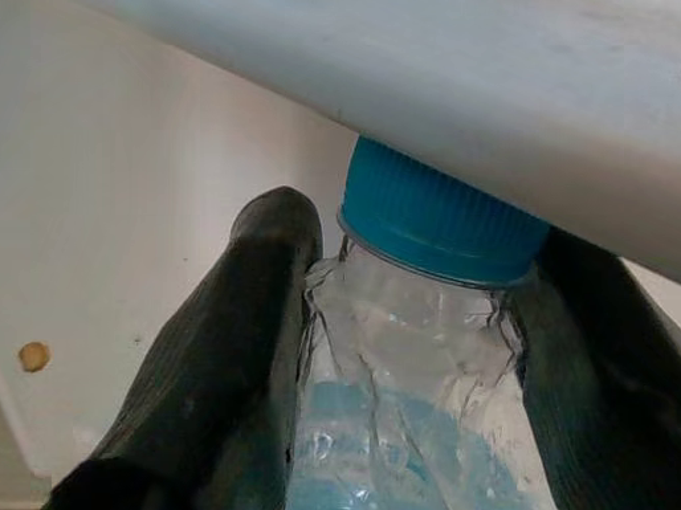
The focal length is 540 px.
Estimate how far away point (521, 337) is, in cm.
7.8
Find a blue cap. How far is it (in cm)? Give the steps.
Location: (440, 217)
Edge pixels: (346, 184), (529, 270)
Size in pixels = sqrt((529 - 346)**2 + (270 - 184)**2) = 202 px
Physical size ~ 2.8 cm
Distance from the camera = focal length * physical size / size in pixels = 540 * 2.8 / 202 = 7.5 cm
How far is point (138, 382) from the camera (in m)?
0.066
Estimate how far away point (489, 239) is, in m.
0.073
